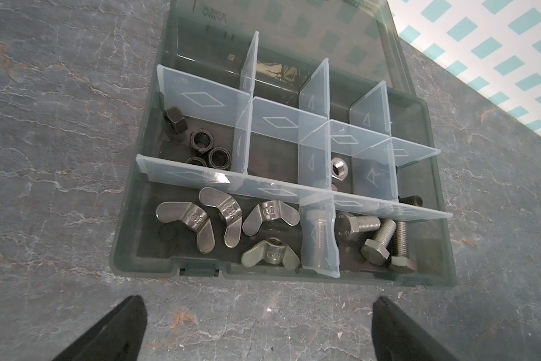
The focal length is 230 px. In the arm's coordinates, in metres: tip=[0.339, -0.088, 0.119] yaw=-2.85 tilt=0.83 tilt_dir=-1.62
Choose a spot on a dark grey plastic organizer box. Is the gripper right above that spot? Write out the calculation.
Dark grey plastic organizer box: pixel (282, 70)
Going straight down, the gripper lands at: (208, 283)
Error right in the picture: about 0.062 m
Error up in the picture: about 0.196 m
Picture right, in the arm's axes = (cos(yaw), sin(yaw)) = (cos(-2.85), sin(-2.85)) = (-0.958, -0.287)
Picture up, in the arm's axes = (-sin(yaw), cos(yaw)) = (0.287, -0.958)
Move = error right * picture right + error up * picture up = 0.062 * (-0.958, -0.287) + 0.196 * (0.287, -0.958) = (-0.003, -0.206) m
Target = tip + move = (0.339, -0.088) + (-0.003, -0.206) = (0.336, -0.294) m
Distance to move = sqrt((-0.003)^2 + (-0.206)^2) = 0.206 m
Lined up (within 0.02 m)? 0.206 >= 0.02, so no
